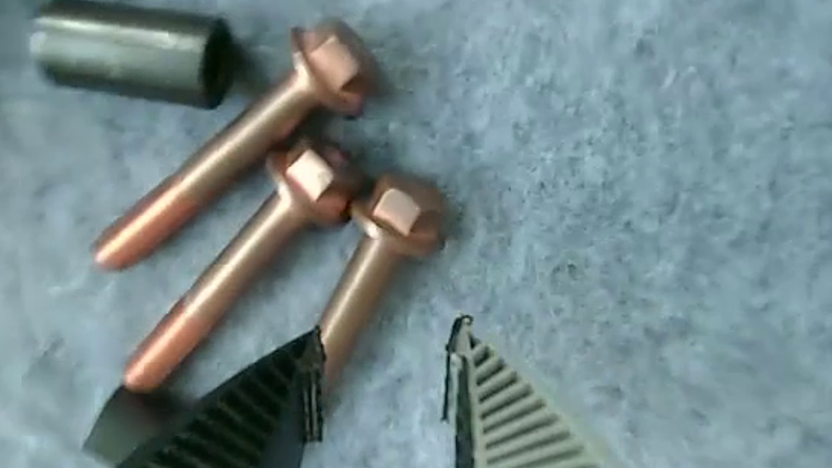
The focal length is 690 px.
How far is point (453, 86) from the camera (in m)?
0.141
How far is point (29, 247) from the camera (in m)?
0.166
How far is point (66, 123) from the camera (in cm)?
15.7
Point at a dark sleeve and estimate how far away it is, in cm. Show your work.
Location: (133, 54)
Endpoints: (33, 33), (234, 66)
Apparent span = sqrt((234 - 33)^2 + (66 - 33)^2) = 204 px
Physical span: about 3.9 cm
Distance = focal length * physical span / apparent span = 690 * 3.9 / 204 = 13.2 cm
